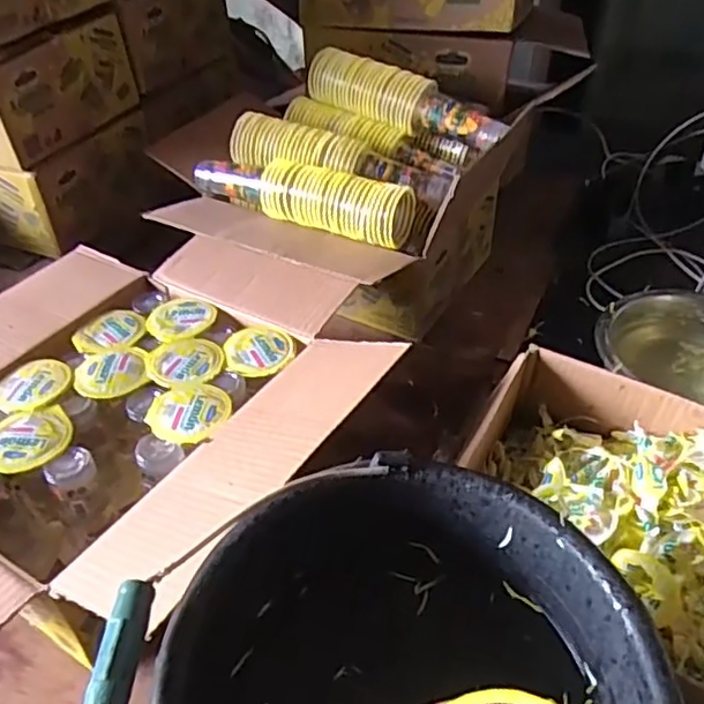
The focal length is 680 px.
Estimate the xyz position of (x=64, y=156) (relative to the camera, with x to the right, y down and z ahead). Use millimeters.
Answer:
(-411, -279, 973)

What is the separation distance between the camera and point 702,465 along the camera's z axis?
578 millimetres

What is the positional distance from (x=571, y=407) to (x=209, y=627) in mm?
449

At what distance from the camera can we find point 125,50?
3.351ft

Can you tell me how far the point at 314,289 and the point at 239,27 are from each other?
85.3cm

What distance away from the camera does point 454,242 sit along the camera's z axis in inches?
34.91

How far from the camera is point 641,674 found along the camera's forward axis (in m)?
0.364

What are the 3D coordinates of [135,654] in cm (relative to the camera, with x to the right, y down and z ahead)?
(-10.8, 15.1, 34.0)

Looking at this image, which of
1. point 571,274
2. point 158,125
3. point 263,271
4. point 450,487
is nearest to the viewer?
point 450,487

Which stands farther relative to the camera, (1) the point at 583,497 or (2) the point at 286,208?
(2) the point at 286,208

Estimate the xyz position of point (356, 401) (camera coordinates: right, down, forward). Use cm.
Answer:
(0.3, 4.2, 57.7)

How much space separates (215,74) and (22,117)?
373mm

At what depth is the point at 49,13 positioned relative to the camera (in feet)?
2.957

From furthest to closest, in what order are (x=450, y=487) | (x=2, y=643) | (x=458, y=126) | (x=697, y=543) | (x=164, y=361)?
(x=458, y=126) > (x=164, y=361) > (x=2, y=643) > (x=697, y=543) > (x=450, y=487)

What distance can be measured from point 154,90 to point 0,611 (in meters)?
0.853

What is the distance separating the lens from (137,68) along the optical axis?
1.046m

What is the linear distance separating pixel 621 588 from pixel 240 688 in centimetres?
23.8

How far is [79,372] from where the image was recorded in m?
0.682

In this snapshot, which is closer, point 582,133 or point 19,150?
point 19,150

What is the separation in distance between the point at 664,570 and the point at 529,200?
74.9cm

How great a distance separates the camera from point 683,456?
1.940ft

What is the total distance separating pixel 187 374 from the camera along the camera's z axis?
68.1cm

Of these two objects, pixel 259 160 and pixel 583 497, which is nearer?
pixel 583 497
